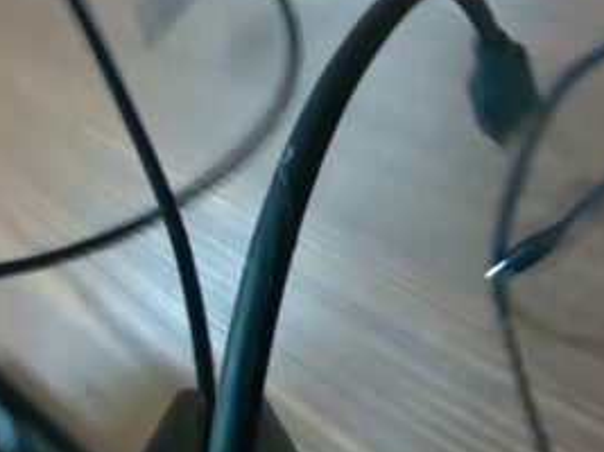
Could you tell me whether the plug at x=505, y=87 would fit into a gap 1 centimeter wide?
no
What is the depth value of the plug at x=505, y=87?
About 28.3 centimeters.
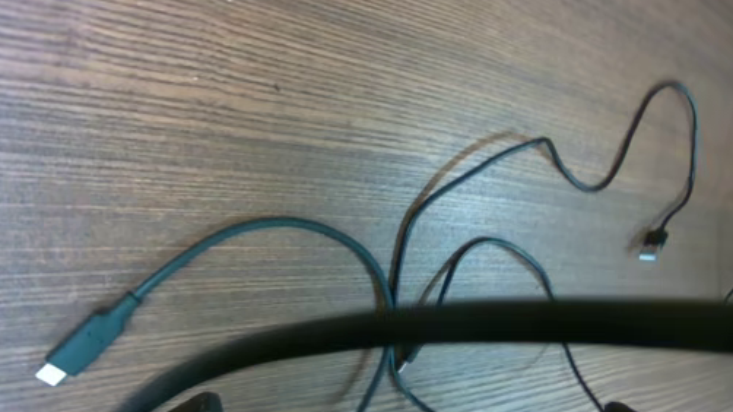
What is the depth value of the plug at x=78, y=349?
About 17.0 centimeters.
